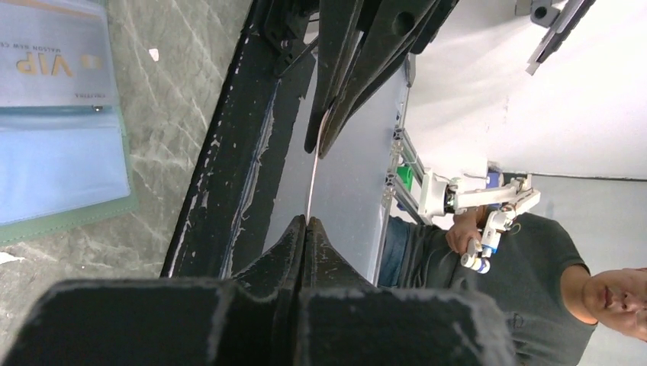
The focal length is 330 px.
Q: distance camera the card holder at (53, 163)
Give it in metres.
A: Roughly 0.206 m.
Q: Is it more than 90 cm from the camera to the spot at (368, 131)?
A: No
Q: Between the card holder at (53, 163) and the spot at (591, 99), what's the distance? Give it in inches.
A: About 63.8 in apart.
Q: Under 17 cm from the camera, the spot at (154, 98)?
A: No
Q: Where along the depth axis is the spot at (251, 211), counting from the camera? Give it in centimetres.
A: The depth is 37.7 cm.
